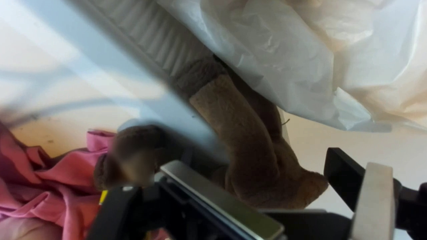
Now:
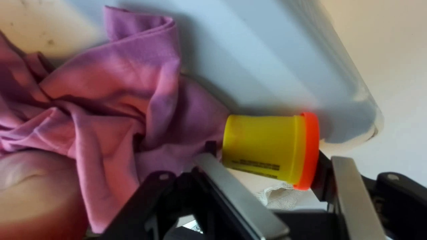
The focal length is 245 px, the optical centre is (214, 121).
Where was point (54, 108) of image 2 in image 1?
[48, 192]
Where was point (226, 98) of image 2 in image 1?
hidden
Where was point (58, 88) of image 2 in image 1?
[51, 175]
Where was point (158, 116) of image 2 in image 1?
hidden
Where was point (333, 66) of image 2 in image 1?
hidden
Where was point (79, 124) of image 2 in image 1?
[68, 206]
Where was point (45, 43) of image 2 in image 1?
[46, 141]
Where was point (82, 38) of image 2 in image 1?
[77, 140]
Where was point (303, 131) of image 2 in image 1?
hidden
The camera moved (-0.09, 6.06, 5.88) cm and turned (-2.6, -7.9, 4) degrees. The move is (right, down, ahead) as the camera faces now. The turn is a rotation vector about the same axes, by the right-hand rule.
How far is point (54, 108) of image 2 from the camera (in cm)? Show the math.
In image 1: (48, 192)
Lens distortion: small
With the camera's turn undone = (48, 192) rotated by (2.6, 7.9, -4) degrees = (99, 184)
Shift in y = 184 − 108 = 76 px
Pixels from centre = 184 − 121 = 63 px
Depth = (focal length × move down − pixels from centre × move ahead) / shift = (245 × 6.06 − 63 × 5.88) / 76 = (1484.7 − 370.44) / 76 = 1114.26 / 76 = 14.7 cm
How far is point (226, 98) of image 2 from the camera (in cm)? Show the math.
In image 1: hidden, so can't triangulate
Estimated depth ≈ 17.2 cm
